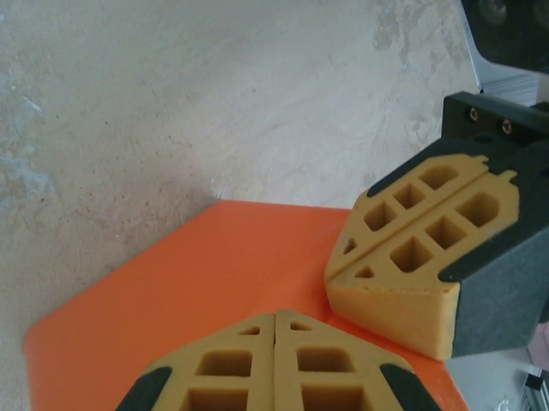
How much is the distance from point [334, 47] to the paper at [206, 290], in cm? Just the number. 28.7
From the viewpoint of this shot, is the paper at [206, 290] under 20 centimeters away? Yes
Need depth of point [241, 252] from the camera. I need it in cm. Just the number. 16.7
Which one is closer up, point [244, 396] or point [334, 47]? point [244, 396]
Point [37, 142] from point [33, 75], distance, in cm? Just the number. 3.8
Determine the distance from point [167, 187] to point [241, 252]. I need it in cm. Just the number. 10.0
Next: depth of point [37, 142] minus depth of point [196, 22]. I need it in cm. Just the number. -5.5
